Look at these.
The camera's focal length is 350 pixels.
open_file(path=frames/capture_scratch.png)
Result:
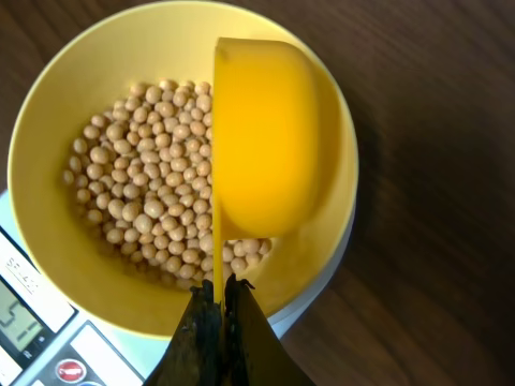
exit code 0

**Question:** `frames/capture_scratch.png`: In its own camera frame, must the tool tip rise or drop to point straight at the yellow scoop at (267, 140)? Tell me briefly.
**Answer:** Up, as the camera sees it.

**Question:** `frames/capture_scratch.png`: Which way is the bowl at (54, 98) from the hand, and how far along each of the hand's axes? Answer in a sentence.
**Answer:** That's 59 millimetres left, 49 millimetres up and 60 millimetres forward.

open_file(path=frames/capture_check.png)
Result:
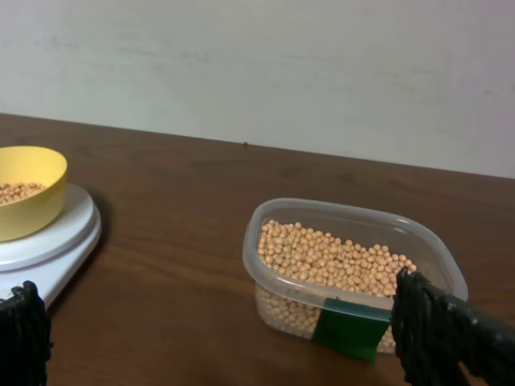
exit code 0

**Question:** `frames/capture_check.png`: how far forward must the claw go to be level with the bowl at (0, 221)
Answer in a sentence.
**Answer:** The bowl at (0, 221) is 175 millimetres ahead.

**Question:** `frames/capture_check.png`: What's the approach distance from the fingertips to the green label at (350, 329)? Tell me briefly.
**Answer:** 115 millimetres in the pointing direction.

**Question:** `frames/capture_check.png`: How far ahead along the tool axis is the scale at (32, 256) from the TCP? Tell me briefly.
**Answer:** Something like 176 millimetres.

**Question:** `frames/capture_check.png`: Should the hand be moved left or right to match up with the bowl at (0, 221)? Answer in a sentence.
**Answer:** I'm going with left.

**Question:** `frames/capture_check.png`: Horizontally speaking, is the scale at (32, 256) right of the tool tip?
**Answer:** nope

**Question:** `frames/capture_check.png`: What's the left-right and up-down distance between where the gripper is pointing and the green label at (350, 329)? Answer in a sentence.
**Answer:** The move is 99 millimetres right and 123 millimetres down.

